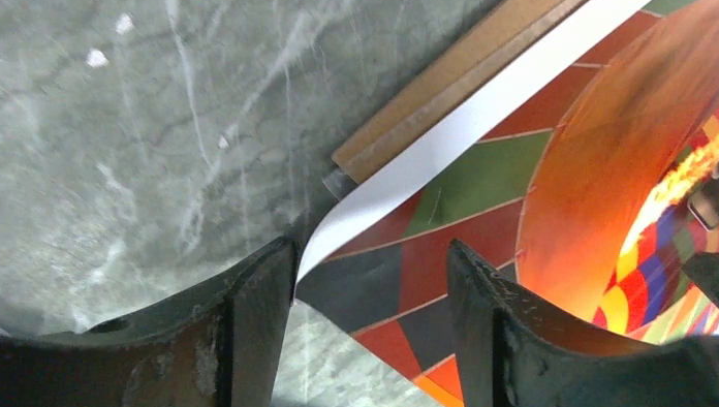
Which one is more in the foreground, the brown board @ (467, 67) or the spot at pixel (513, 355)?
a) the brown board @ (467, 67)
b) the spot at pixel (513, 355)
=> b
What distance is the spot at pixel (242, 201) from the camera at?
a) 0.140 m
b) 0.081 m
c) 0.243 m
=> a
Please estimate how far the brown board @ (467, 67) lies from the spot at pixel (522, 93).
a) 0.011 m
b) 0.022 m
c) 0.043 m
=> b
